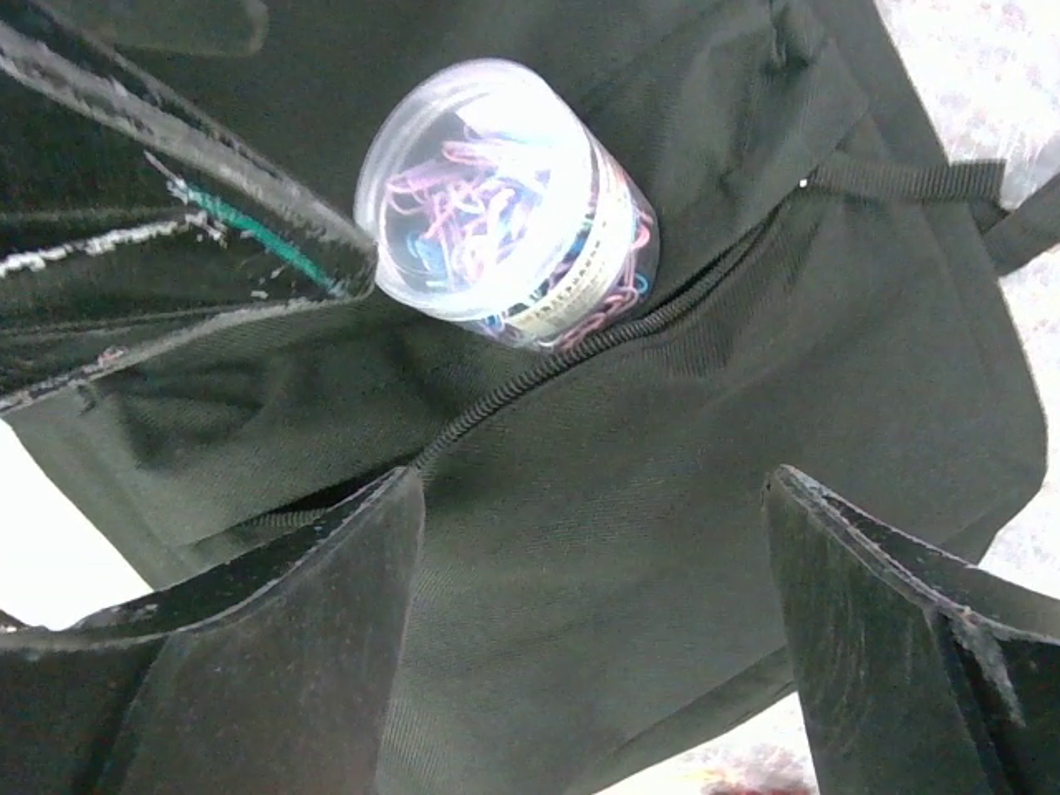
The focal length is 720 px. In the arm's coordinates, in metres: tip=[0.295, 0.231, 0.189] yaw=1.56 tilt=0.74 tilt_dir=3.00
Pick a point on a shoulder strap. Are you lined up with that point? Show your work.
Shoulder strap: pixel (1026, 231)
Spot straight below the gripper: (551, 378)
Offset right in the image ≈ 0.204 m
Offset up in the image ≈ 0.065 m
Image right, in the arm's axes = (cos(yaw), sin(yaw)) = (cos(1.56), sin(1.56)) = (0.011, 1.000)
Image up, in the arm's axes = (-sin(yaw), cos(yaw)) = (-1.000, 0.011)
Move = offset right × image right + offset up × image up = 0.204 × (0.011, 1.000) + 0.065 × (-1.000, 0.011) = (-0.063, 0.205) m
New position = tip + move = (0.295, 0.231) + (-0.063, 0.205) = (0.232, 0.436) m
Distance to move = √((-0.063)² + 0.205²) = 0.214 m
Lined up (within 0.02 m)? 0.214 ≥ 0.02, so no
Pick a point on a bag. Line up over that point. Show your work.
Bag: pixel (231, 414)
Spot straight below the gripper: (551, 378)
Offset right in the image ≈ -0.089 m
Offset up in the image ≈ 0.008 m, ignoring height (the point only appears below the landing spot because of the viewpoint)
Image right, in the arm's axes = (cos(yaw), sin(yaw)) = (cos(1.56), sin(1.56)) = (0.011, 1.000)
Image up, in the arm's axes = (-sin(yaw), cos(yaw)) = (-1.000, 0.011)
Move = offset right × image right + offset up × image up = -0.089 × (0.011, 1.000) + 0.008 × (-1.000, 0.011) = (-0.009, -0.089) m
New position = tip + move = (0.295, 0.231) + (-0.009, -0.089) = (0.286, 0.142) m
Distance to move = √((-0.009)² + (-0.089)²) = 0.089 m
Already lined up (within 0.02 m)? 0.089 ≥ 0.02, so no
